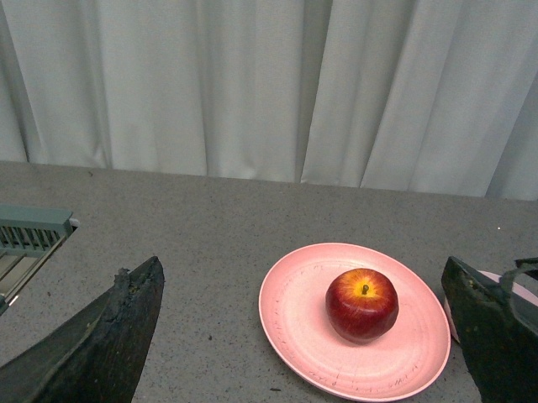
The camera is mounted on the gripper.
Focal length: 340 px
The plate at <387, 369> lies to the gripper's right.
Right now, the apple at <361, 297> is 28.8 cm from the gripper tips.
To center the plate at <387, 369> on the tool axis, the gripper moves 12.1 cm right and 27.1 cm down.
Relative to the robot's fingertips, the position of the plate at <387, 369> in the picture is lower.
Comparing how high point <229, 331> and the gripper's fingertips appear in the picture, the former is lower.
